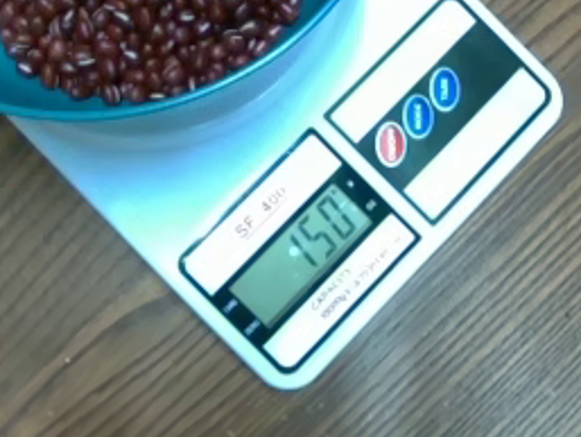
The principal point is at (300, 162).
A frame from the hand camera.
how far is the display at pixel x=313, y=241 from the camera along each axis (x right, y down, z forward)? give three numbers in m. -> (0.005, 0.027, 0.258)
